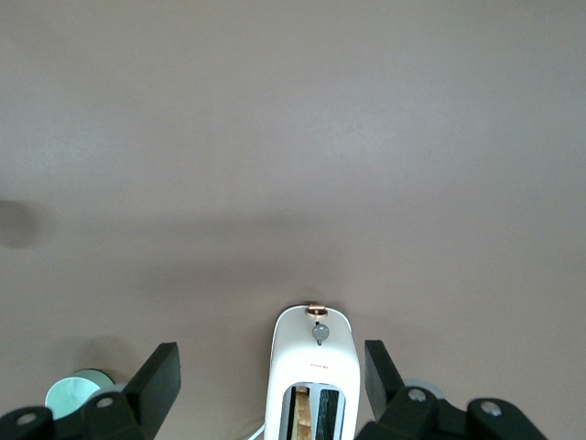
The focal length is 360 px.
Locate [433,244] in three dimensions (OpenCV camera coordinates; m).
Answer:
(0.242, 0.040, 0.620)

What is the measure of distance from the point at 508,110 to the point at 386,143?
206 millimetres

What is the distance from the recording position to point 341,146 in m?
0.599

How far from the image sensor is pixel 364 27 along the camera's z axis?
1.865ft

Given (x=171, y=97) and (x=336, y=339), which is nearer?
(x=336, y=339)

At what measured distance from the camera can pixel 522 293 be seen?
2.061 feet

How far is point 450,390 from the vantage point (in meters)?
0.661

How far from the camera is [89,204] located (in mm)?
628

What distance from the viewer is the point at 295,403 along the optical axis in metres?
0.504

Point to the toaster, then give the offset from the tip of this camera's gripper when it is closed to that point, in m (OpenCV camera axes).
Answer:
[313,368], offset (0.036, 0.143, 0.324)

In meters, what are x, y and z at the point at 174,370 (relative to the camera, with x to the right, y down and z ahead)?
(-0.050, 0.061, 0.145)

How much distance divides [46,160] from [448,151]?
2.286 feet

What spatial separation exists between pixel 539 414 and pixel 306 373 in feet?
1.653

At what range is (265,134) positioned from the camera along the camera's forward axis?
60.0 centimetres

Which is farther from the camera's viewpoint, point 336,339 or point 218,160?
point 218,160

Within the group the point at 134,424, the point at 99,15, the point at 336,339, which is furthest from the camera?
the point at 99,15

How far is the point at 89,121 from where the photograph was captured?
60.5cm

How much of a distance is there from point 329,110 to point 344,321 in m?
0.359
